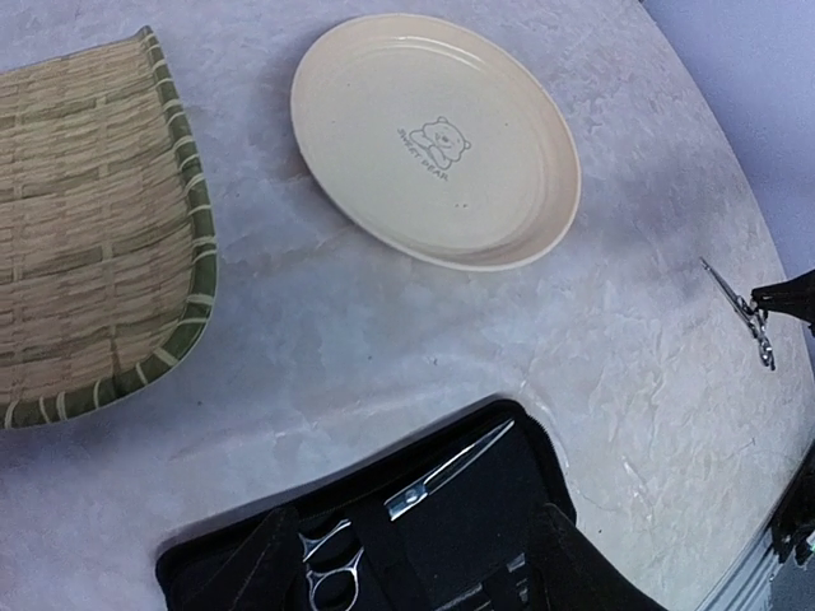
[request] Which is closer to the gripper's fingertips, the scissors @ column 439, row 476 or the woven bamboo tray @ column 108, row 229?
[reply] the scissors
[request] Which horizontal direction in the frame leads the black case @ column 456, row 553 to the woven bamboo tray @ column 108, row 229?
[reply] left
[request] On the screen, to get to the woven bamboo tray @ column 108, row 229, which vertical direction does the black case @ column 456, row 553 need to take?
[reply] up
